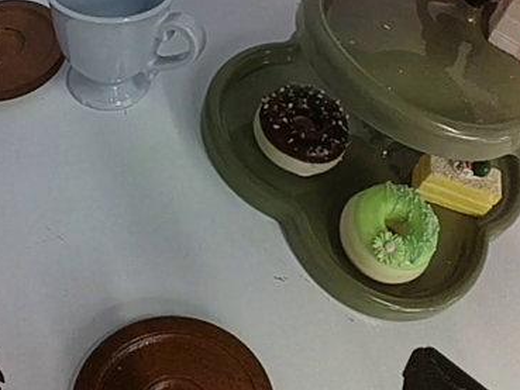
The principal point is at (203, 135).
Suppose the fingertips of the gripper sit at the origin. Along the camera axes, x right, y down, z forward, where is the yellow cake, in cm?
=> (18.4, -1.8, 21.8)
